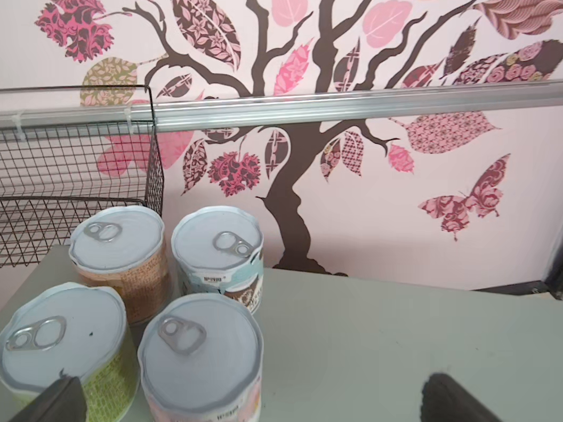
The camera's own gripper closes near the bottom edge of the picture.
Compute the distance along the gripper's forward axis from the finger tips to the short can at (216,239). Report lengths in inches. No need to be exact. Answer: 7 in.
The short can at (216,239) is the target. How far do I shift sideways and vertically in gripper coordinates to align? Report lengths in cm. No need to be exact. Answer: 2 cm left and 7 cm down.
